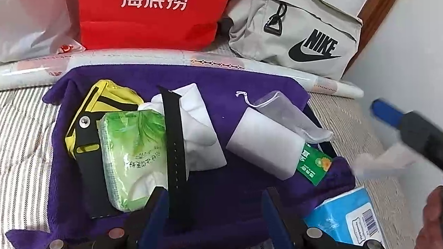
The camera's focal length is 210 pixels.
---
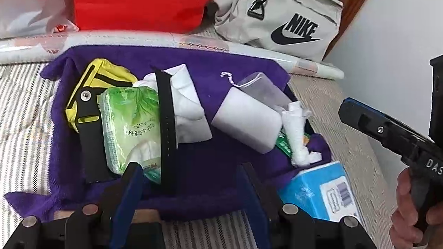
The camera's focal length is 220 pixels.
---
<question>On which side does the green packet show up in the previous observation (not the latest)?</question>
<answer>Right</answer>
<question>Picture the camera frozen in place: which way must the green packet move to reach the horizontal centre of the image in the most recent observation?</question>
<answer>Right</answer>
